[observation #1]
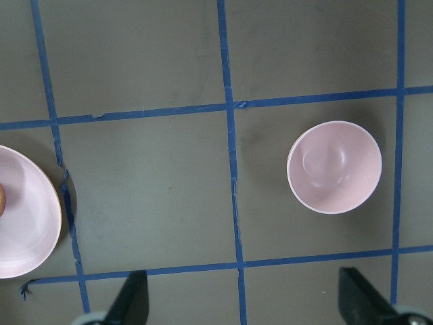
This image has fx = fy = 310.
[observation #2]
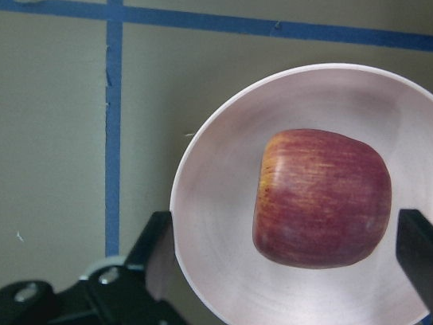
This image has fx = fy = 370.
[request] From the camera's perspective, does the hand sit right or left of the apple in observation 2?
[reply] Left.
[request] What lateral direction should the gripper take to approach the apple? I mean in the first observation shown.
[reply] Left.
